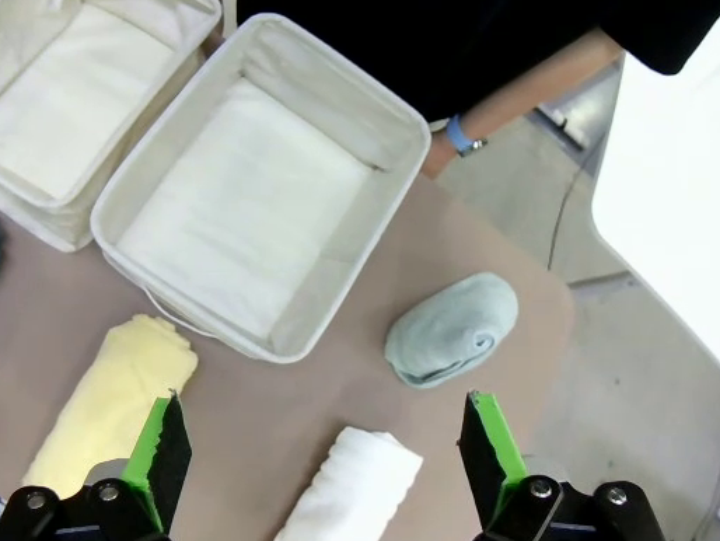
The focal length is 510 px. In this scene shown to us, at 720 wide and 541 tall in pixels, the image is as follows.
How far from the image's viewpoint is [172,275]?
50.8cm

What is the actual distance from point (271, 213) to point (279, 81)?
15.1 cm

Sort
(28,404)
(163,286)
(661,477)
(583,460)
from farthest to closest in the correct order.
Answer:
1. (661,477)
2. (583,460)
3. (28,404)
4. (163,286)

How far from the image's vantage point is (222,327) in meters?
0.402

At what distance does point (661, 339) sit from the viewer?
2143 millimetres

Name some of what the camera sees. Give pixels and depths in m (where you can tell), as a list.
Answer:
- pale teal cone [454,327]
- white roll [349,489]: 0.486 m

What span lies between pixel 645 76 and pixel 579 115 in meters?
1.056

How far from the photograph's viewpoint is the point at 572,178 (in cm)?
200.7

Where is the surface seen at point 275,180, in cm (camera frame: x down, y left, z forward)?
(-10.3, 9.6, 56.6)

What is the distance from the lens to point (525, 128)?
195.0 cm

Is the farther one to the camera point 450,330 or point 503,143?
point 503,143

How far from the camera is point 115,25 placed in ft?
1.700

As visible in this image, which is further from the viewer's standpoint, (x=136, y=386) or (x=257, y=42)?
(x=257, y=42)

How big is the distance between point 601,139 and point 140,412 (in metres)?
2.077

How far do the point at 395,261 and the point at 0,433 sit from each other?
19.51 inches

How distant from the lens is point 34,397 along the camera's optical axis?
439mm

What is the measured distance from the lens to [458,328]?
0.463 m

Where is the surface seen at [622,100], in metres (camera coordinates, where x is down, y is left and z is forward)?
(-0.329, -0.522, 0.869)
